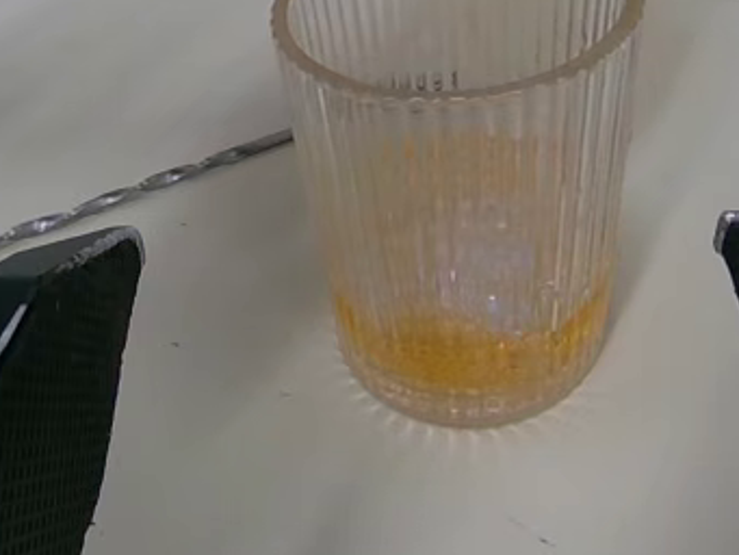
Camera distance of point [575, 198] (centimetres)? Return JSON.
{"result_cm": 15.6}
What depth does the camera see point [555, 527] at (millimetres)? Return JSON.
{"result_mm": 181}
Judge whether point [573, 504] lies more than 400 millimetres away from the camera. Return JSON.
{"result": false}
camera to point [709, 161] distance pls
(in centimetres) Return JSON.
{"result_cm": 24.6}
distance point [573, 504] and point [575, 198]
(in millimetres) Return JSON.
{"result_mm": 68}
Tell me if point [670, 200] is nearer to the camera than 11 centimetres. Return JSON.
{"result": false}
